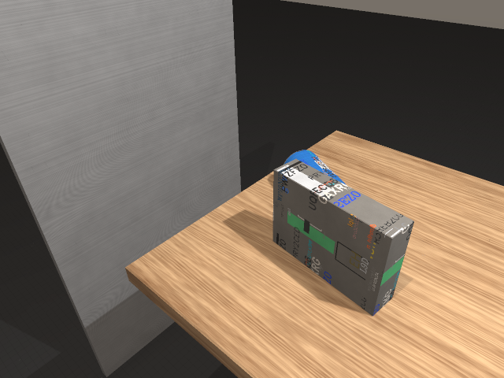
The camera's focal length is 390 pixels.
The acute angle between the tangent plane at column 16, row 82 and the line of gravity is 0°.
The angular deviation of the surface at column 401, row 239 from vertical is 0°.
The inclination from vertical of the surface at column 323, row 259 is 0°.
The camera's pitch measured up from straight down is 55°.
